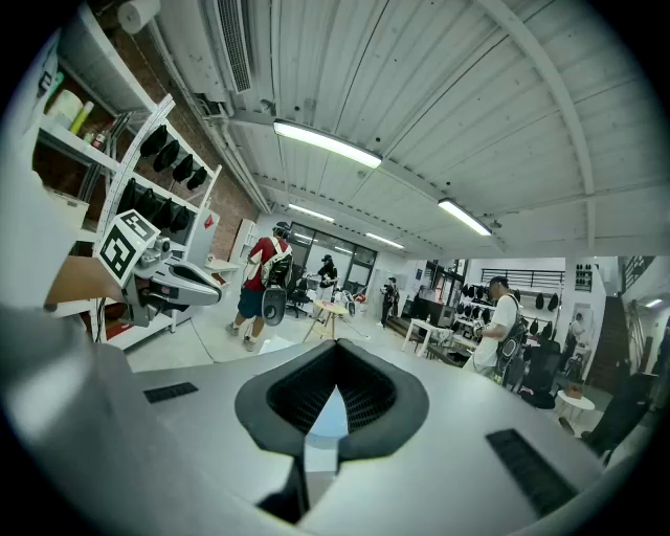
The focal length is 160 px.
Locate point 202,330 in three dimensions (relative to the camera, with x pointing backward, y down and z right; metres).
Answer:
(-1.690, 0.914, -1.814)

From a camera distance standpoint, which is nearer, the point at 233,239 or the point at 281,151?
the point at 281,151

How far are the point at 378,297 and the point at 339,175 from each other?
366.2 cm

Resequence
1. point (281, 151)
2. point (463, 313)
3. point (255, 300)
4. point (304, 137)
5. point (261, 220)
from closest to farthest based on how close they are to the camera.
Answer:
point (304, 137), point (255, 300), point (281, 151), point (463, 313), point (261, 220)

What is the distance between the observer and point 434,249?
14.210 ft

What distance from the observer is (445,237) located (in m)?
3.54

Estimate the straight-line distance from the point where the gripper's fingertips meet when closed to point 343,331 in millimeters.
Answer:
3717

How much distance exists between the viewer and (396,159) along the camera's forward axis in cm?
185.4

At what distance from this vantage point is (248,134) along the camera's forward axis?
1977 mm

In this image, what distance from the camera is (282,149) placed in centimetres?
227.2

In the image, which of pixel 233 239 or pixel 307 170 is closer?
pixel 307 170

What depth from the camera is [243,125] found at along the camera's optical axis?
61.30 inches

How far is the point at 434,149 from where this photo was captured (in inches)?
56.66

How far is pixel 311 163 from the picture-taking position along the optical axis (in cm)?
252.8

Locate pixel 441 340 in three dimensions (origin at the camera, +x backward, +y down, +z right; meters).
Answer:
(-2.784, 1.626, 2.183)

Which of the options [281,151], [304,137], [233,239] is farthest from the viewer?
[233,239]

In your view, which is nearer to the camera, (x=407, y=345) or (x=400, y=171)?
(x=400, y=171)

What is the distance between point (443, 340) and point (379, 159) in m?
3.52

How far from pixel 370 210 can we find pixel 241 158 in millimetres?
2904

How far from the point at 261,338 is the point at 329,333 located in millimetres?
1125

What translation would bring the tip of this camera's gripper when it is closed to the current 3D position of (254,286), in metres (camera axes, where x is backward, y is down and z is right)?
(-1.694, 0.231, -0.982)

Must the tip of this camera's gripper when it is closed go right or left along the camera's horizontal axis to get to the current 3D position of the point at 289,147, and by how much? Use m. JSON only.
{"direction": "left", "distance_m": 0.752}

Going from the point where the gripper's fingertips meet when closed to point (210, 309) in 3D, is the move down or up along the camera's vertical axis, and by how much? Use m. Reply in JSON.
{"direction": "down", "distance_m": 0.765}

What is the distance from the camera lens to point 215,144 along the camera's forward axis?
71.76 inches

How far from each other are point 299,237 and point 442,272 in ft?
15.72

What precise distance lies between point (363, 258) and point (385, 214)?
1.64 metres

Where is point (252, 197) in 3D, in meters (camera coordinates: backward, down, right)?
(-3.926, -1.809, -2.307)
